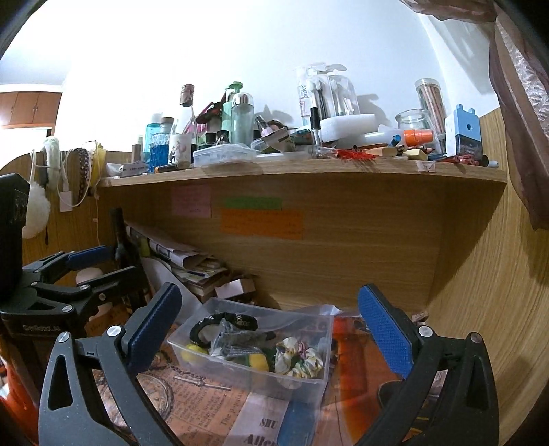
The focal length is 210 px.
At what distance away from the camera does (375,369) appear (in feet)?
0.933

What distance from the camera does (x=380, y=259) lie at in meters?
0.401

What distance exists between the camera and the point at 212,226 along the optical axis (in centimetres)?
53.5

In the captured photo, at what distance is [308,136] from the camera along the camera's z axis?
23.1 centimetres

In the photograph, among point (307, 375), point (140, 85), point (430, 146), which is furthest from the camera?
point (140, 85)

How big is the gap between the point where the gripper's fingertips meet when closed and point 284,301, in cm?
39.9

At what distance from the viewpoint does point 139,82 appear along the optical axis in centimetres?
57.3

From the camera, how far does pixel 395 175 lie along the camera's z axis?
0.193 metres

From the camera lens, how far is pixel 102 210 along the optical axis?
1.362 feet

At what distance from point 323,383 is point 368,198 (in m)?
0.337

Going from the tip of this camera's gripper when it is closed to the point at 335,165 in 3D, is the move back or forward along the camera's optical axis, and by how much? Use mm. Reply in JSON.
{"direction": "forward", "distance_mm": 75}

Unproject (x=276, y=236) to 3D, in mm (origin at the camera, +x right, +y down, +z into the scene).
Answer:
(16, 20, 478)

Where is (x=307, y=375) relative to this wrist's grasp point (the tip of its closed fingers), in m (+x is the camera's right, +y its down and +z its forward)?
(0.054, 0.179, 0.123)

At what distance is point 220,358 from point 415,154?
1.253 feet

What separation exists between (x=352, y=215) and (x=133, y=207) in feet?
1.876

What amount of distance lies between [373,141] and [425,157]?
0.236ft

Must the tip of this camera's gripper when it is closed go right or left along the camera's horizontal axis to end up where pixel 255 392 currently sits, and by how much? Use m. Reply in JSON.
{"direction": "left", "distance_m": 0.023}

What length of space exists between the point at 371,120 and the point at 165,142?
347mm

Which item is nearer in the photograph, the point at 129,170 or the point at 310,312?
the point at 129,170

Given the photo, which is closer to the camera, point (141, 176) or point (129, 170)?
point (141, 176)

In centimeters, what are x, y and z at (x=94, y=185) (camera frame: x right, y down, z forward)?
(-40.2, -9.7, 35.8)

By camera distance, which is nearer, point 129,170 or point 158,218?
point 129,170

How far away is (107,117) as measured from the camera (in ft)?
2.212

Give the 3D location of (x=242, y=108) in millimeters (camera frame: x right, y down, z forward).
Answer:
(-49, -216, 339)

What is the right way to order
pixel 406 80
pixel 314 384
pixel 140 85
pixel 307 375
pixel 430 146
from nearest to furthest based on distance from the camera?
pixel 430 146, pixel 314 384, pixel 307 375, pixel 406 80, pixel 140 85

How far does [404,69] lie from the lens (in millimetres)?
303

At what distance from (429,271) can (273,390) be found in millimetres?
389
